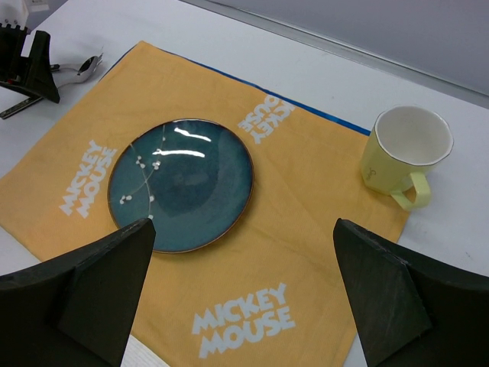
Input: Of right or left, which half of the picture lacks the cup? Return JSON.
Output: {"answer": "left"}
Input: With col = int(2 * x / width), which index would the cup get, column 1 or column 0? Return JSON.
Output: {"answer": "column 1"}
